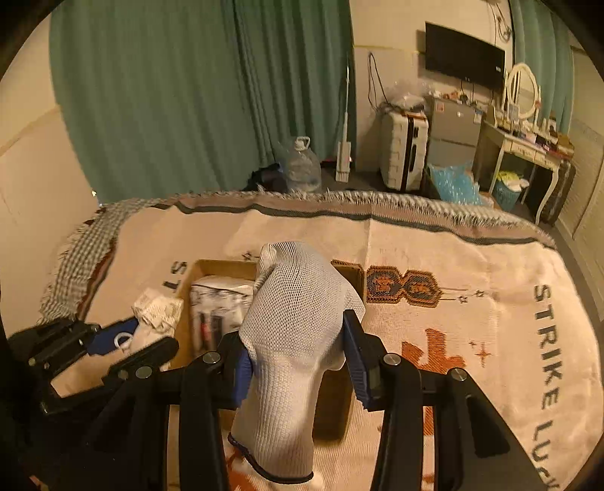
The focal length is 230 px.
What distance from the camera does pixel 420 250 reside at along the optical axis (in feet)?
1.242

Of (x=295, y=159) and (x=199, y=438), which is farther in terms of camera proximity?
(x=295, y=159)

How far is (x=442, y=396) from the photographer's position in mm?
63

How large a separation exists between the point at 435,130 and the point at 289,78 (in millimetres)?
1222

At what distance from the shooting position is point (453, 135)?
1.192m

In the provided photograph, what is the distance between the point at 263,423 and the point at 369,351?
66 millimetres

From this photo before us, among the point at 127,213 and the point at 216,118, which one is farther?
the point at 216,118

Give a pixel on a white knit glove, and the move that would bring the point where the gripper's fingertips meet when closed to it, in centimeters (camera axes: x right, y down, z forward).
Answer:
(295,321), offset (-0.4, -0.5, -2.4)

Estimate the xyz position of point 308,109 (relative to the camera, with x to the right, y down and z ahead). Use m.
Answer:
(0.059, -1.225, 1.711)

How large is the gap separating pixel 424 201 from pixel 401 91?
140.6 centimetres

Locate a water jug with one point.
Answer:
[302,162]

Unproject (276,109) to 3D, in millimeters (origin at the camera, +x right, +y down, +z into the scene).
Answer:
(-217, -1261, 1752)

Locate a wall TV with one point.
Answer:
(464,57)

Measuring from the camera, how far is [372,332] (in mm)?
299

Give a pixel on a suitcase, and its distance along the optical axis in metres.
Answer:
(404, 155), 1.397 metres

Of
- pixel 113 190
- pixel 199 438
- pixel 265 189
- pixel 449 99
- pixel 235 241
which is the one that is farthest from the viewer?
pixel 265 189

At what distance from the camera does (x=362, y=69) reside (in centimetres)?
134.3

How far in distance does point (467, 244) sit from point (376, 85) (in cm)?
168.1

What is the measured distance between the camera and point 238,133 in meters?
1.633

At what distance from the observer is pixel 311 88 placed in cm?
156.7

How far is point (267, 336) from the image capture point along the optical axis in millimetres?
102
